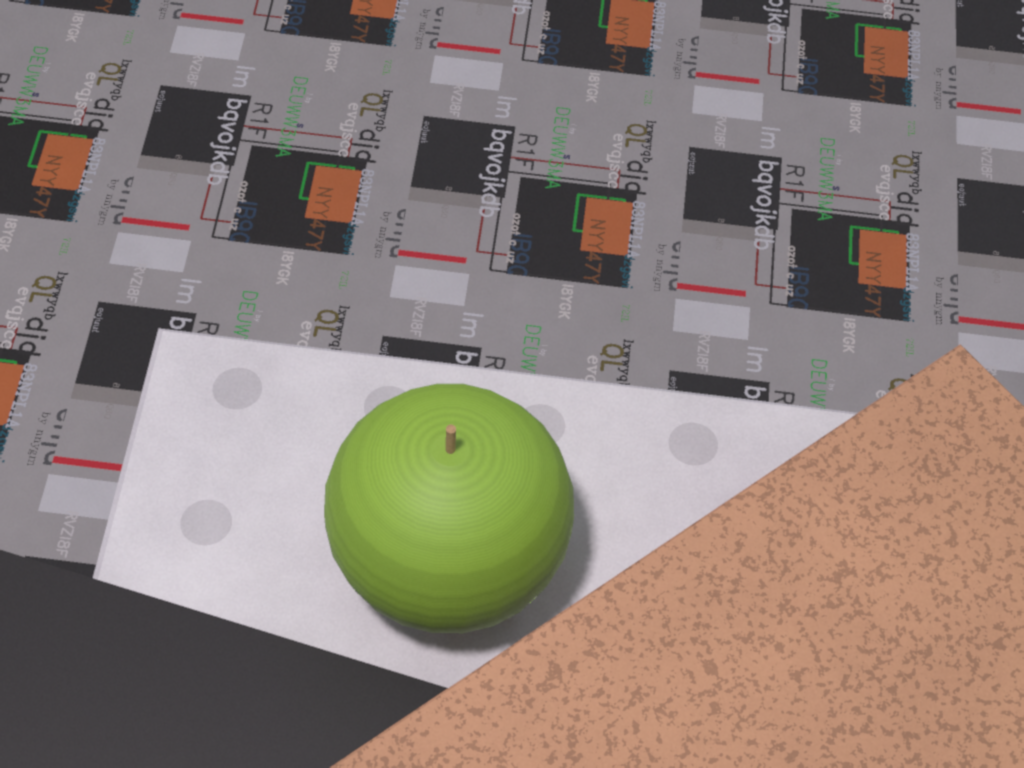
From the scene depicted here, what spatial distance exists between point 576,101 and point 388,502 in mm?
973

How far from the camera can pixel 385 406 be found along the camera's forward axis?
492 millimetres

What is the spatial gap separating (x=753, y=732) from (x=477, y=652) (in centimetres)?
11.2

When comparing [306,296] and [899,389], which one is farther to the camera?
[306,296]

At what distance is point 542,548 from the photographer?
1.577ft

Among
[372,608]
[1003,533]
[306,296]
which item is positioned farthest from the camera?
[306,296]

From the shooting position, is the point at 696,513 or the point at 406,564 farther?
the point at 696,513

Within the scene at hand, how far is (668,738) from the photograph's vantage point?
1.372 ft

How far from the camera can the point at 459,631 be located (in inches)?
19.39

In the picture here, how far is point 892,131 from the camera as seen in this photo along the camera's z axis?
4.619 feet

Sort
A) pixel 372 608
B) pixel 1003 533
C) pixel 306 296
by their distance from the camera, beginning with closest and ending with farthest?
pixel 1003 533, pixel 372 608, pixel 306 296

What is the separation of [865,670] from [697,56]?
1060 mm

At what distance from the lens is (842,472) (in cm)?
45.6

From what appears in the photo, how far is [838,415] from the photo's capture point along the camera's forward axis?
55.7 cm

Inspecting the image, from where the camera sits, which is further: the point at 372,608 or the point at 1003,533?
the point at 372,608

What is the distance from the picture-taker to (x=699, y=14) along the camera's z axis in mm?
1463

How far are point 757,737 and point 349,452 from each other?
0.432 feet

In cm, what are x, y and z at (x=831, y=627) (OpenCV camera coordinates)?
(7.3, 5.6, 43.4)

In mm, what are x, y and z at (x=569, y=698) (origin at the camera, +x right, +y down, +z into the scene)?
(13, 70, 422)

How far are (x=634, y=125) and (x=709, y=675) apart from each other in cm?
100.9

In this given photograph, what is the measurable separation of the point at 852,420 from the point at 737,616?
6.2 cm

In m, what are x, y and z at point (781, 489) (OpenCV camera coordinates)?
(0.064, 0.025, 0.453)

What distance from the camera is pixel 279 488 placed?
537 mm
